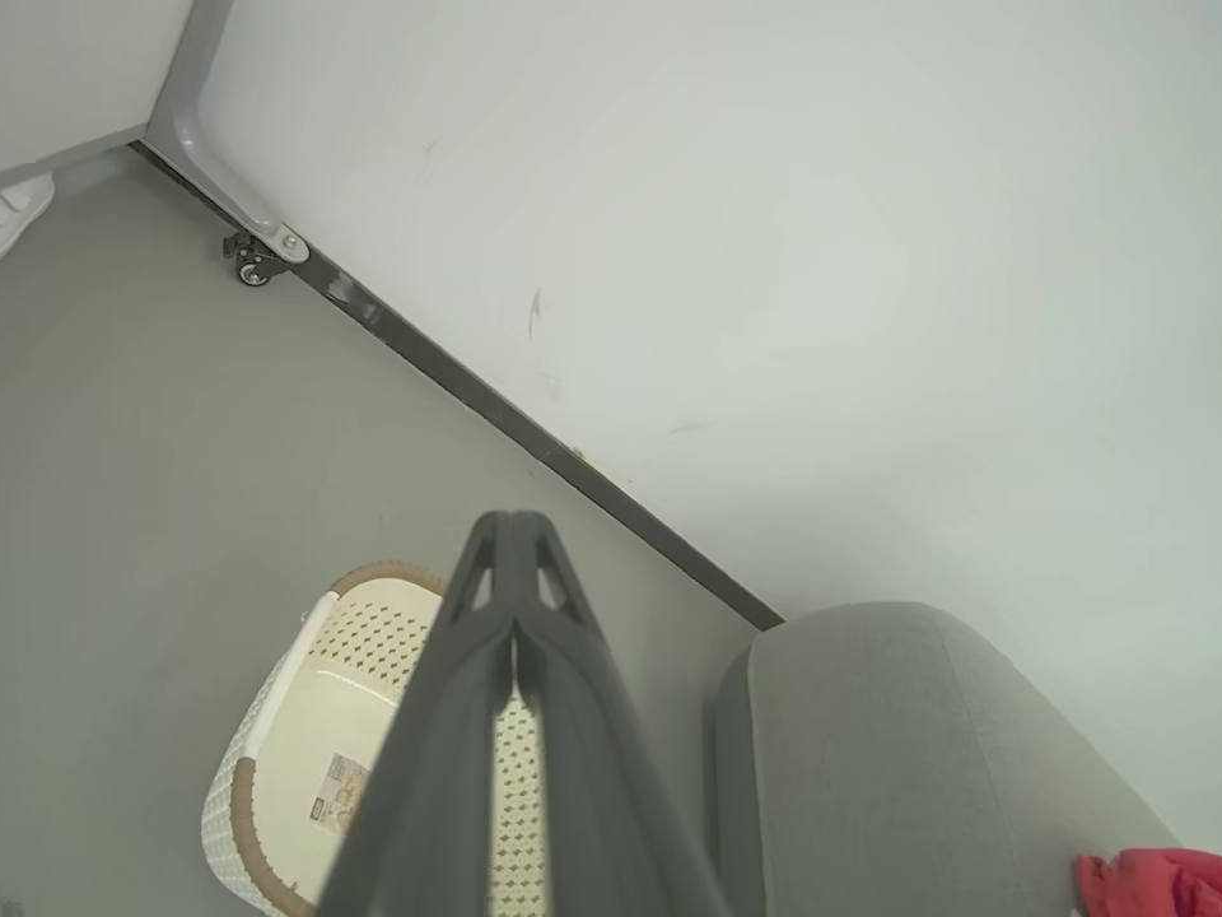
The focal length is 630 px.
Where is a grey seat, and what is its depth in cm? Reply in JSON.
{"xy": [917, 794], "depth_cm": 52.9}
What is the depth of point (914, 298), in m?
0.658
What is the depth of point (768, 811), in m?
0.619
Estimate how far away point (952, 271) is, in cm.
63.2
